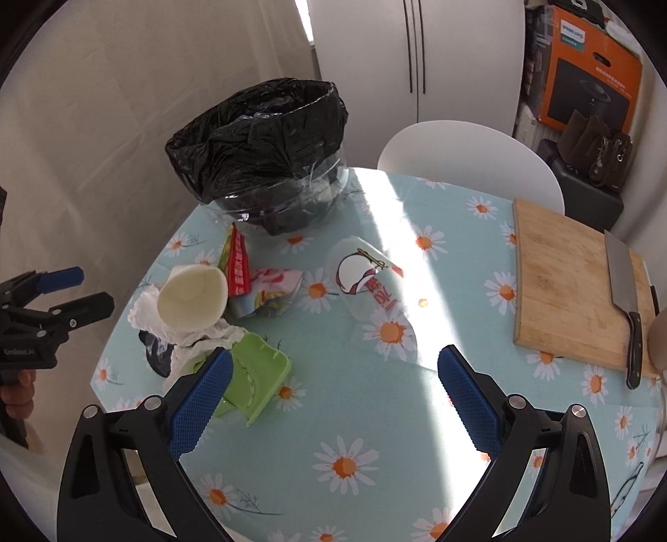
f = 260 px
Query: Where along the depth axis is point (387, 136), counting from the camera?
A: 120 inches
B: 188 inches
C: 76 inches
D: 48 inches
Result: D
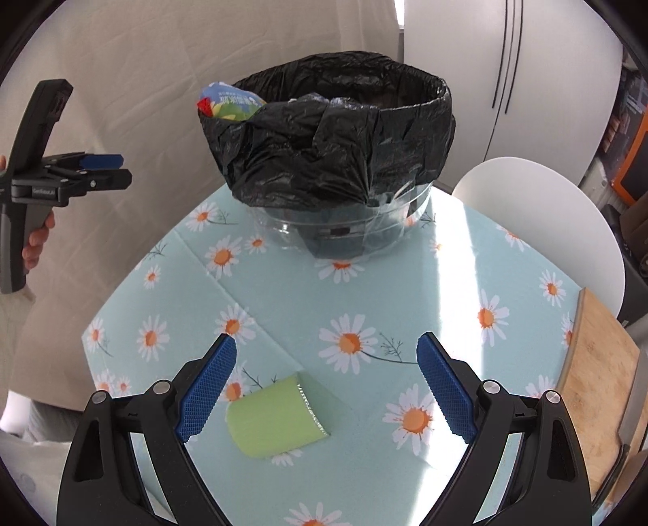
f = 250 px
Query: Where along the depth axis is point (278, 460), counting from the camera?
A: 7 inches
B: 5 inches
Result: A
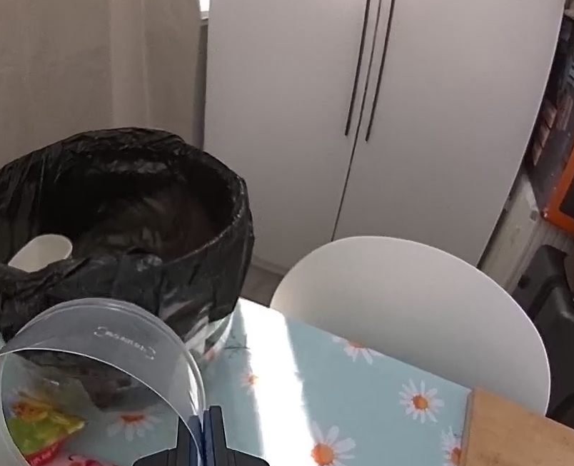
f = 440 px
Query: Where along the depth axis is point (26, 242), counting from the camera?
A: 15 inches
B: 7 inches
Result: A
